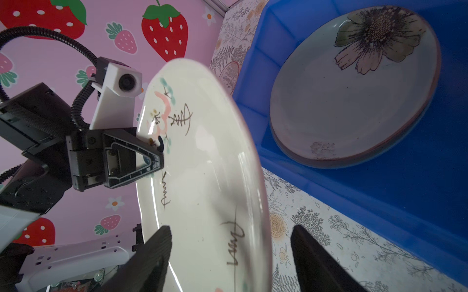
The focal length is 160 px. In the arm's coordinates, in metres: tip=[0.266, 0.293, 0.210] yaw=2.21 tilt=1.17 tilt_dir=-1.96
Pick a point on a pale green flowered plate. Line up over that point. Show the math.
Pale green flowered plate: at (355, 86)
Where the gripper would land: (236, 235)
Offset right in the image ≈ 0.061 m
Offset up in the image ≈ 0.155 m
Image right, in the arm's axes = (cos(yaw), sin(yaw)) = (cos(2.21), sin(2.21)) = (-0.597, 0.803)
Image up, in the arm's axes = (-sin(yaw), cos(yaw)) = (-0.803, -0.597)
Move = offset right × image right + offset up × image up = 0.061 × (-0.597, 0.803) + 0.155 × (-0.803, -0.597) = (-0.161, -0.044) m
Goal = tip + move = (0.266, 0.293) + (-0.161, -0.044) = (0.105, 0.249) m
Length of the move = √((-0.161)² + (-0.044)²) = 0.167 m
Lined up to begin with (within 0.02 m)? 0.167 ≥ 0.02, so no
